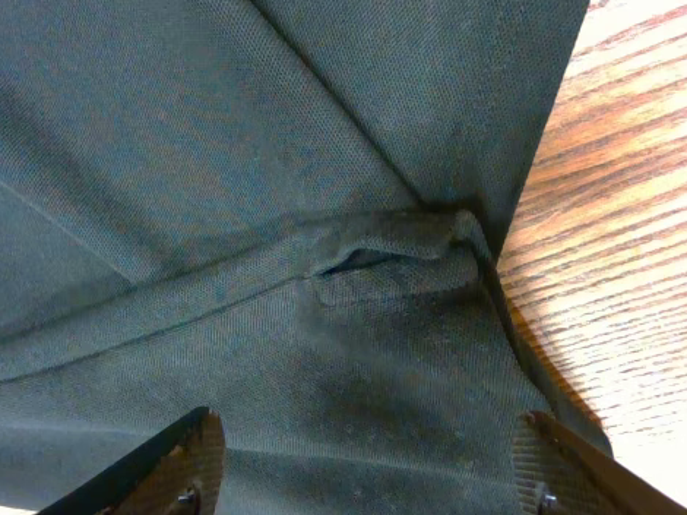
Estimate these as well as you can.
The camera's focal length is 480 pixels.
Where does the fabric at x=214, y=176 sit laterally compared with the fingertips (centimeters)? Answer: 4.9cm to the left to line up with the fabric at x=214, y=176.
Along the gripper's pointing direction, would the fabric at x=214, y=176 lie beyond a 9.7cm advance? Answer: No
